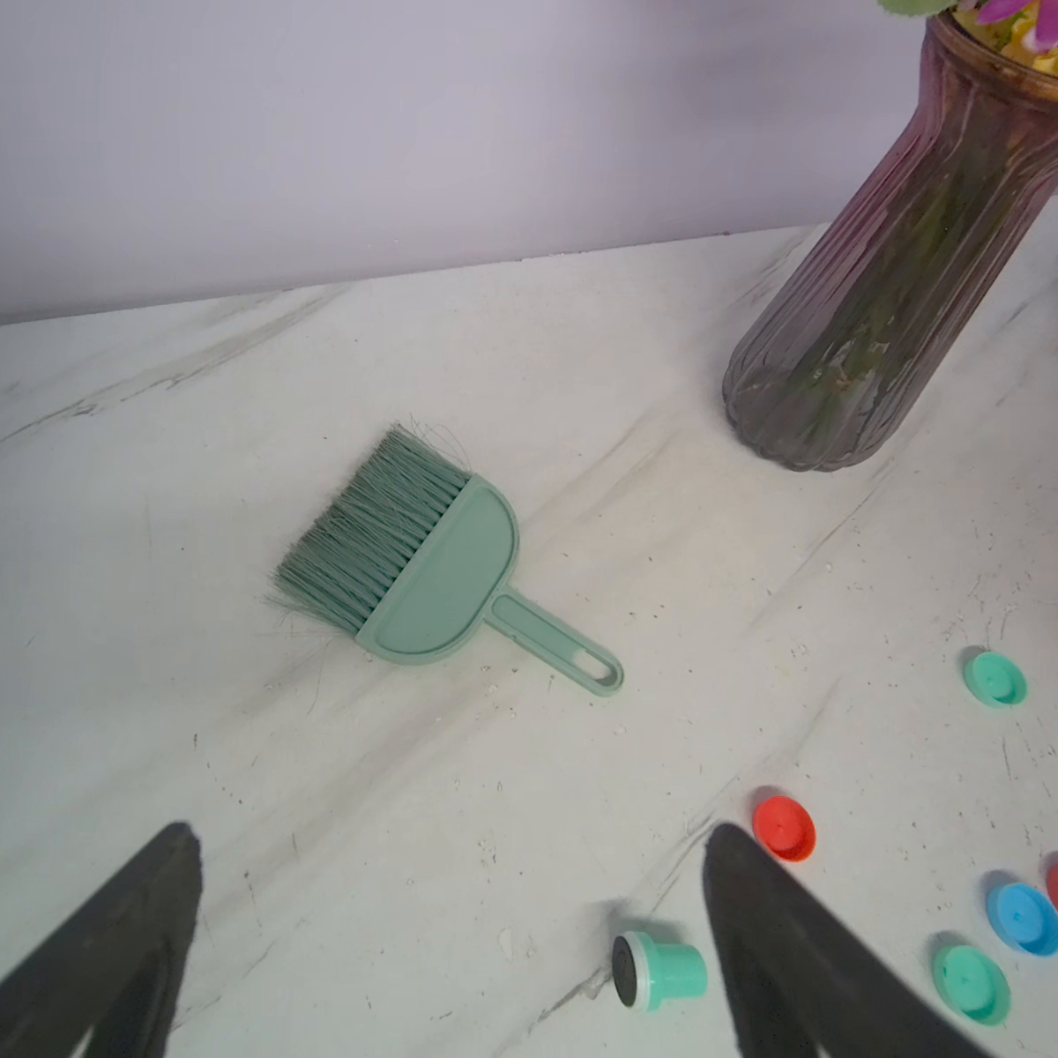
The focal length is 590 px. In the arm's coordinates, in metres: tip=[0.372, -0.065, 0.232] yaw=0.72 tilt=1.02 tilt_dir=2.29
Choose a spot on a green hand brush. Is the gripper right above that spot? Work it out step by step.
Green hand brush: at (399, 567)
Where the gripper would land: (465, 894)
Error right in the image ≈ -0.036 m
Error up in the image ≈ 0.153 m
Image right, in the arm's axes = (cos(yaw), sin(yaw)) = (cos(0.72), sin(0.72)) = (0.752, 0.659)
Image up, in the arm's axes = (-sin(yaw), cos(yaw)) = (-0.659, 0.752)
Move = error right × image right + error up × image up = -0.036 × (0.752, 0.659) + 0.153 × (-0.659, 0.752) = (-0.128, 0.091) m
Goal = tip + move = (0.372, -0.065) + (-0.128, 0.091) = (0.244, 0.026) m
Length of the move = √((-0.128)² + 0.091²) = 0.157 m
Lined up (within 0.02 m)? 0.157 ≥ 0.02, so no
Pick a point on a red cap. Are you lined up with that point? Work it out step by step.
Red cap: at (782, 817)
Where the gripper would land: (465, 894)
Error right in the image ≈ 0.155 m
Error up in the image ≈ 0.029 m
Image right, in the arm's axes = (cos(yaw), sin(yaw)) = (cos(0.72), sin(0.72)) = (0.752, 0.659)
Image up, in the arm's axes = (-sin(yaw), cos(yaw)) = (-0.659, 0.752)
Move = error right × image right + error up × image up = 0.155 × (0.752, 0.659) + 0.029 × (-0.659, 0.752) = (0.097, 0.124) m
Goal = tip + move = (0.372, -0.065) + (0.097, 0.124) = (0.469, 0.059) m
Length of the move = √(0.097² + 0.124²) = 0.157 m
Lined up (within 0.02 m)? 0.157 ≥ 0.02, so no
